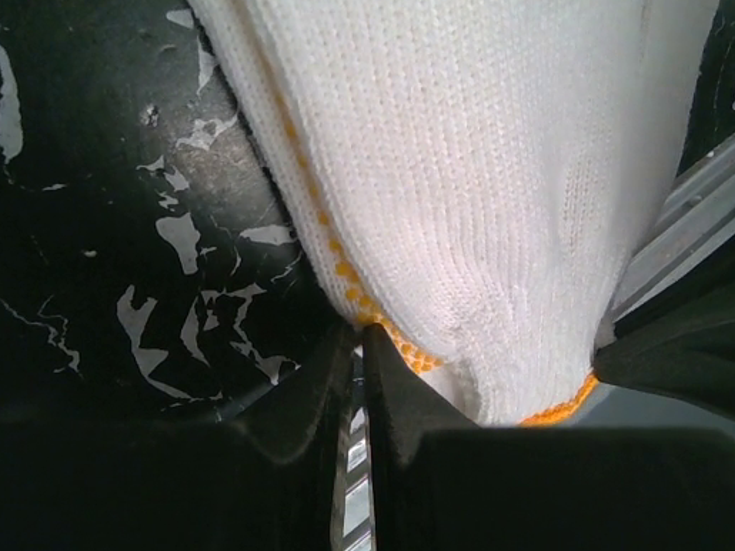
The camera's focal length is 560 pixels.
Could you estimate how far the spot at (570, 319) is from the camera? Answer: 7 in
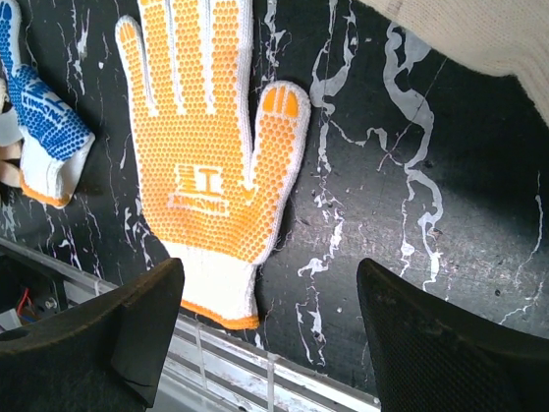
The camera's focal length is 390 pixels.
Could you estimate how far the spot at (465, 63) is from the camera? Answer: 6 in
